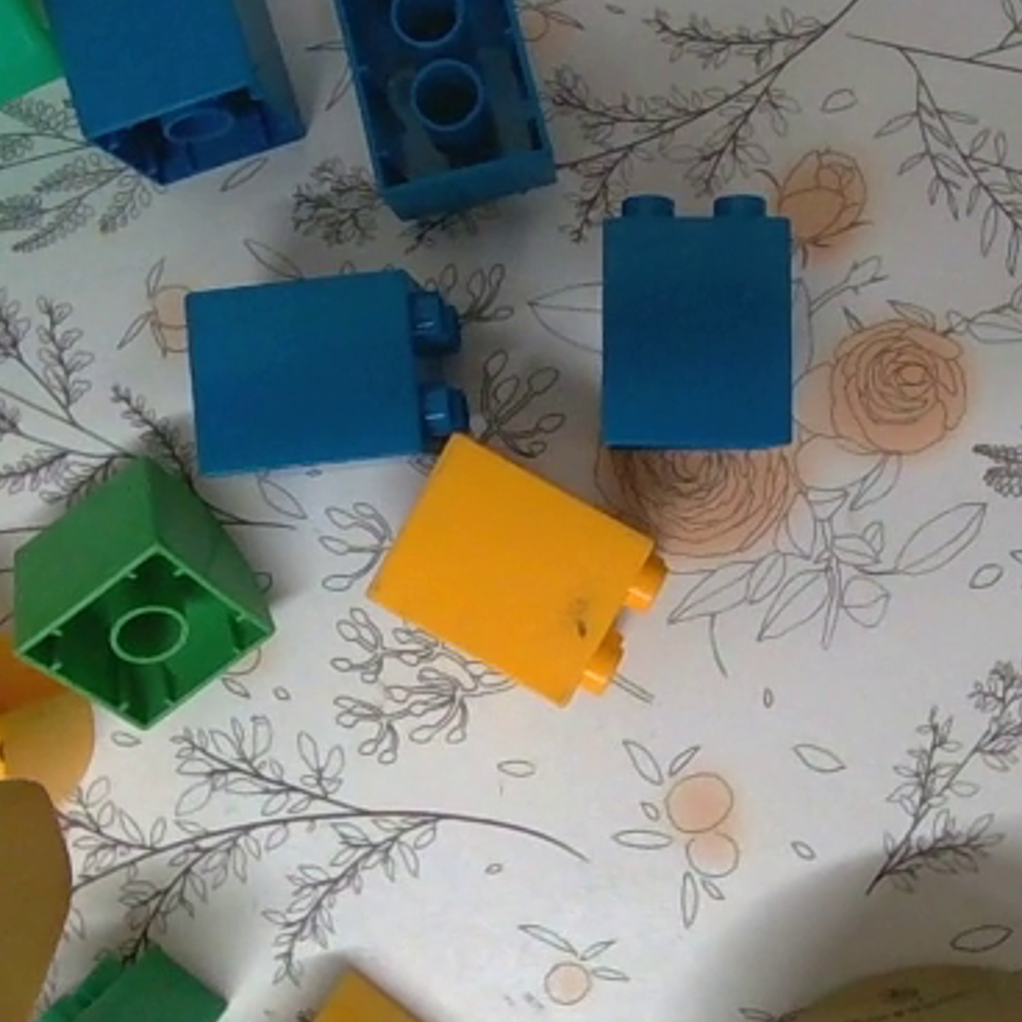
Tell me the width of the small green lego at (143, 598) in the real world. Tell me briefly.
roughly 0.038 m
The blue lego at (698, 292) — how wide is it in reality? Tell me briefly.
Just about 0.031 m.
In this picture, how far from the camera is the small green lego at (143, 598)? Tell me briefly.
Close to 0.192 m.
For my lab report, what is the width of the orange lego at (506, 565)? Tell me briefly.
Probably around 0.038 m.
